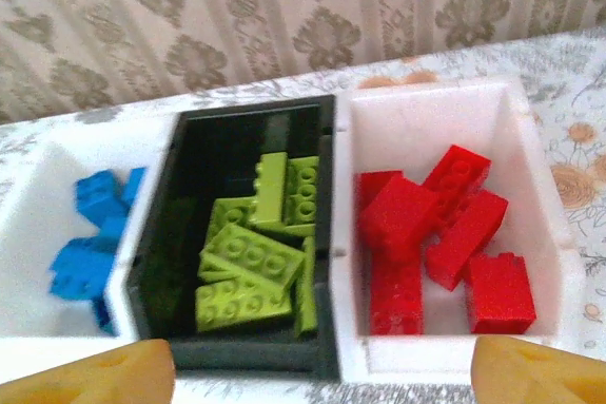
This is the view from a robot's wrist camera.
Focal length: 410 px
**To center the gripper on the red plastic bricks at pixel [442, 225], go left or right?
A) left B) right**
B

**To center the gripper on the small blue plastic bricks at pixel [85, 266], go left or right?
A) right B) left**
B

**To center the gripper on the lime green plastic bricks at pixel [250, 257], go left or right?
A) left B) right**
A

**What advance is still needed to bring the fingertips level with the small blue plastic bricks at pixel [85, 266]?
A) 8.3 centimetres B) 16.3 centimetres**
B

**remaining TCP advance to the red plastic bricks at pixel [442, 225]?
A) 28.0 centimetres B) 17.0 centimetres**
B

**remaining TCP advance to the lime green plastic bricks at pixel [250, 257]?
A) 16.8 centimetres B) 10.2 centimetres**
A

